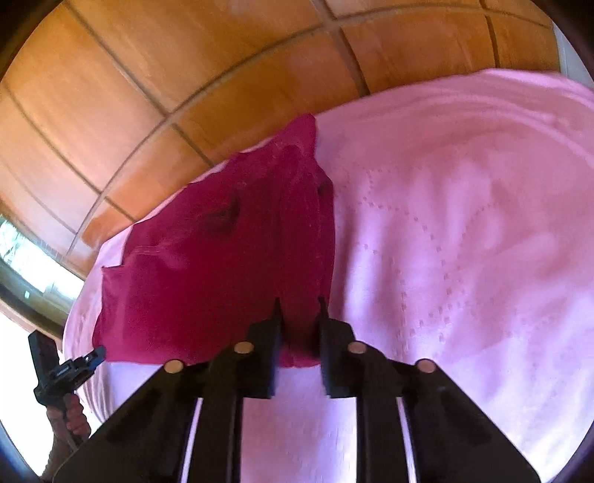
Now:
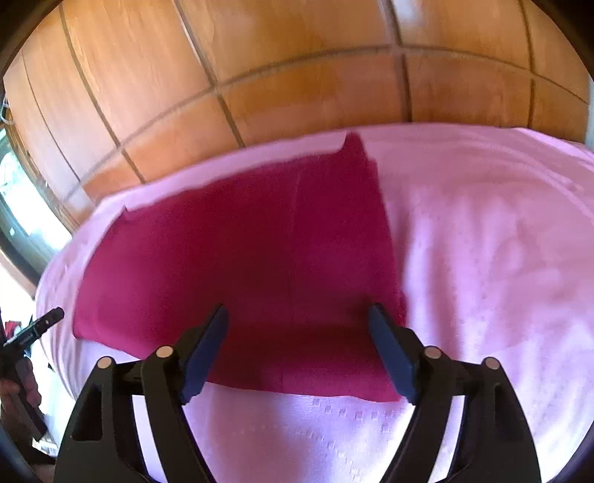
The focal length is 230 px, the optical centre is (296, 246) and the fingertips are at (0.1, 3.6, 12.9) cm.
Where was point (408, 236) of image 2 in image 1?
[354, 238]
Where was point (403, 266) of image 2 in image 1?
[347, 276]
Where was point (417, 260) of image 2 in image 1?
[363, 265]
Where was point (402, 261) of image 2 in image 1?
[346, 270]
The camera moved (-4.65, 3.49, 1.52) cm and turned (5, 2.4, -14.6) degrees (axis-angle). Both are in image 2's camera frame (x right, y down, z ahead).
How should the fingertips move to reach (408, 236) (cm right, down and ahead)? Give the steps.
Same point in image 1: (354, 238)
Lens distortion: too large to triangulate
Depth by eye ≈ 15.0 cm
Right of the camera ≈ 8.0 cm
Down from the camera ≈ -0.7 cm
From the fingertips = (right, down, depth) − fingertips = (8.0, -0.7, 15.0) − (0.1, 3.6, 12.9) = (7.9, -4.3, 2.1) cm
Would closing now pinch that exact spot? no
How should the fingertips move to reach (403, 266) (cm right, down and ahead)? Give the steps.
Same point in image 1: (347, 276)
Lens distortion: too large to triangulate
Depth by eye ≈ 13.6 cm
Right of the camera ≈ 6.9 cm
Down from the camera ≈ 1.3 cm
From the fingertips = (right, down, depth) − fingertips = (6.9, 1.3, 13.6) − (0.1, 3.6, 12.9) = (6.8, -2.3, 0.7) cm
Would closing now pinch that exact spot? no
